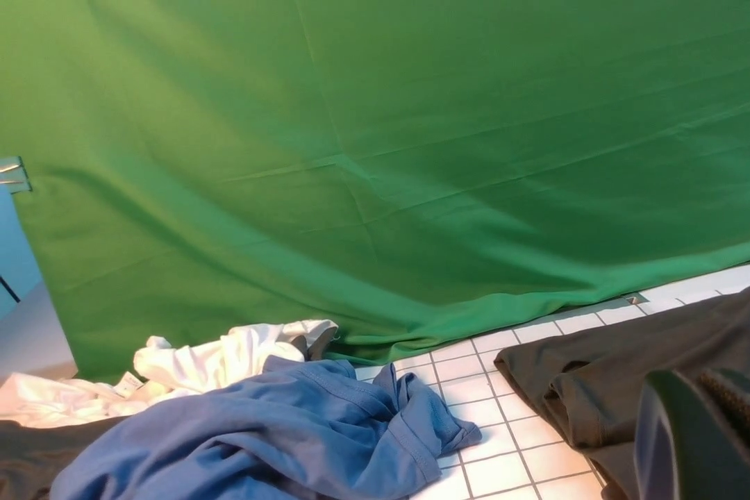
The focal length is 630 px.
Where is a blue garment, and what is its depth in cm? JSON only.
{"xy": [278, 430], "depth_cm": 44.1}
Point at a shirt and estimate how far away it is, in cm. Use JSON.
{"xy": [694, 348], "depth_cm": 52.4}
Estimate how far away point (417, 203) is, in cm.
67.4
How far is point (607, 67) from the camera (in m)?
0.671
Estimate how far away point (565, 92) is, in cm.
67.0
